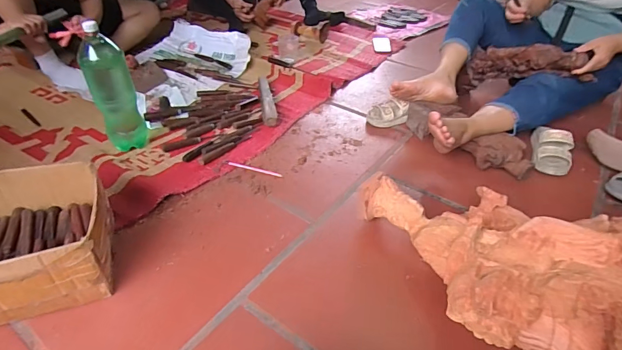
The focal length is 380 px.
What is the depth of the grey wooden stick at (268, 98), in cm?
129.0
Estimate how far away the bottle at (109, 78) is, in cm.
97.2
